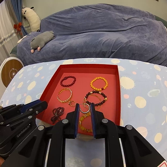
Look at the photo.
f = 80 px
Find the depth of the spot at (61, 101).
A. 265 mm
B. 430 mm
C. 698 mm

A

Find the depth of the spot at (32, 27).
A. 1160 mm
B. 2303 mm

A

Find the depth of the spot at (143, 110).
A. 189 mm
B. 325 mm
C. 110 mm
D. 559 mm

A

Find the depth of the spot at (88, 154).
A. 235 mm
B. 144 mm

B

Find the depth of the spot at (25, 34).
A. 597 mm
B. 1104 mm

B

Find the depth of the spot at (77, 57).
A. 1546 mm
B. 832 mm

B

